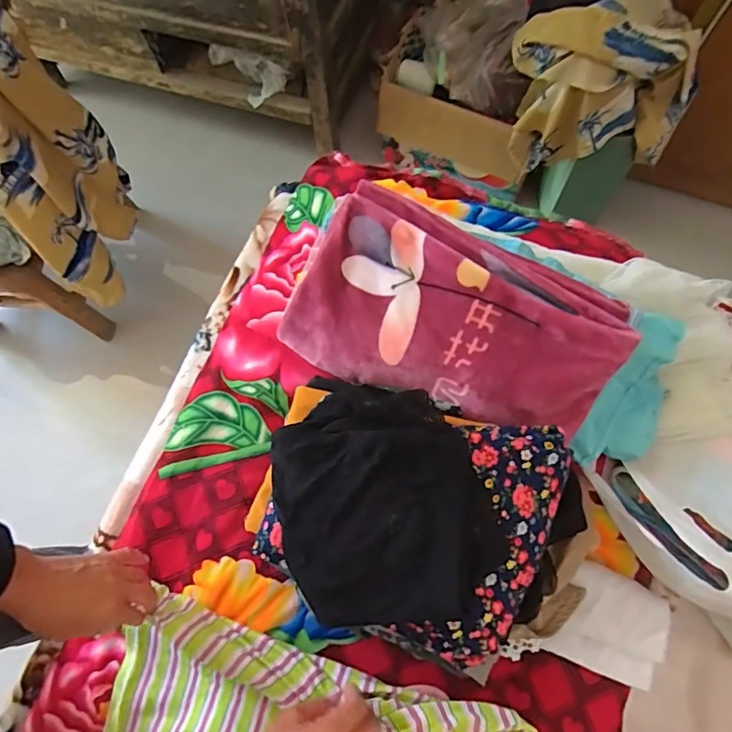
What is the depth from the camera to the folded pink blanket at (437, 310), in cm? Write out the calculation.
Edge pixels: (311, 257), (597, 397)
True size parallel to the image plane ≈ 34.5 cm
Size in the image = √((597 - 311)² + (397 - 257)²) = 318 px
Focal length ≈ 500 px
Distance = focal length · true size / size in the image = 500 · 34.5 / 318 = 54.2 cm
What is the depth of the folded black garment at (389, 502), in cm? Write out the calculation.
Edge pixels: (389, 390), (389, 625)
True size parallel to the image plane ≈ 20.2 cm
Size in the image = 625 - 390 = 235 px
Distance = focal length · true size / size in the image = 500 · 20.2 / 235 = 43.0 cm
